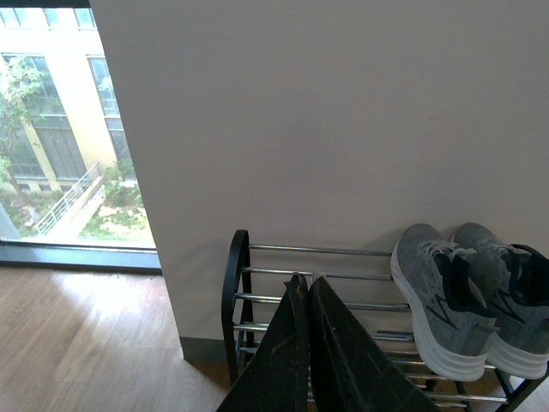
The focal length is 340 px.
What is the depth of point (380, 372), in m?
0.063
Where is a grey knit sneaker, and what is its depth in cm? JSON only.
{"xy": [452, 319], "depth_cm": 39.3}
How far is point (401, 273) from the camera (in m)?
0.518
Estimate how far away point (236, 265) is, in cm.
51.8
